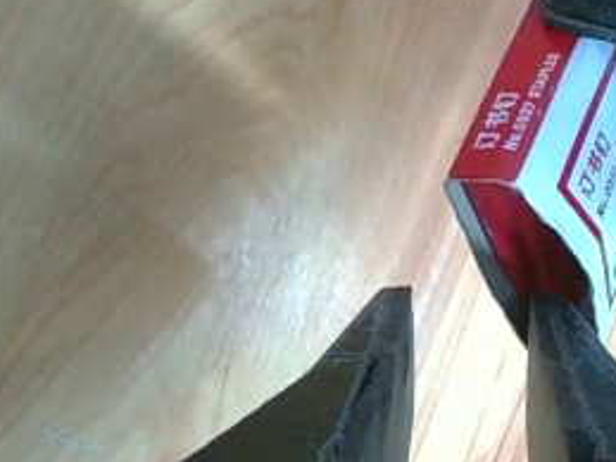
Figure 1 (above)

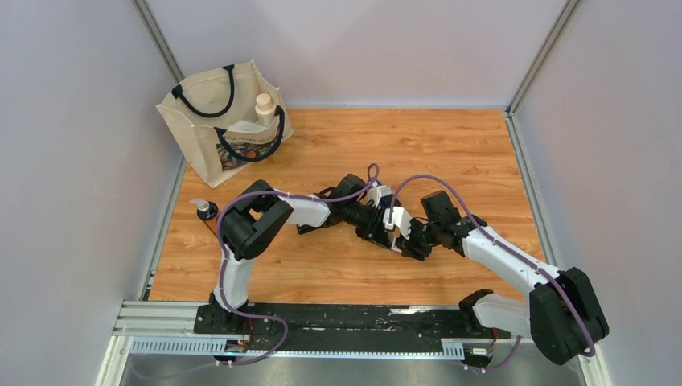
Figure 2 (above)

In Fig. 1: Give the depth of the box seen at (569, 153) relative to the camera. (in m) 0.126 m
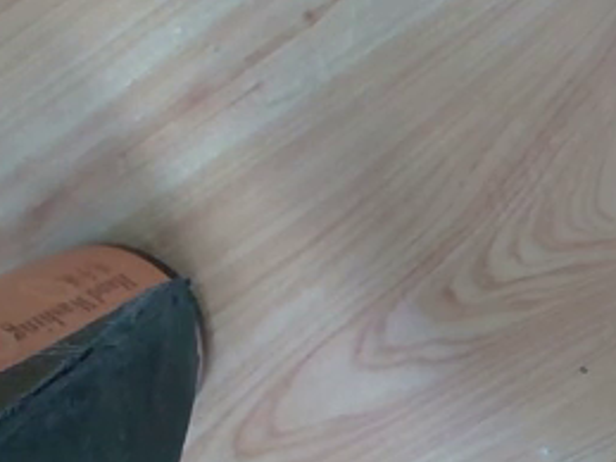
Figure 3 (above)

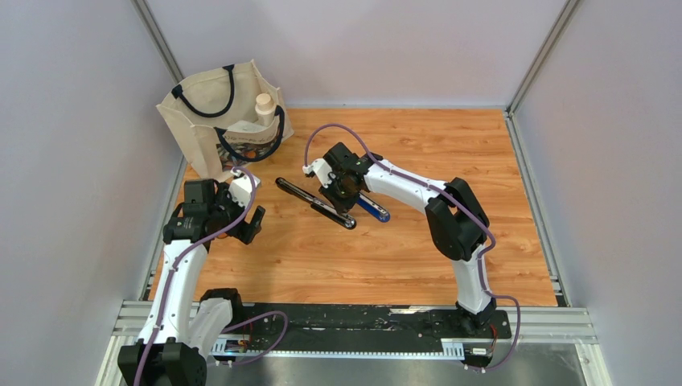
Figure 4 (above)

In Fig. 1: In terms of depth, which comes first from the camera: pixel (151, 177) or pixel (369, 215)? pixel (151, 177)
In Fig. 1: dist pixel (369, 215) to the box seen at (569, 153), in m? 0.055 m
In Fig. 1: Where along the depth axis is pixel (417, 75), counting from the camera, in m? 0.177 m
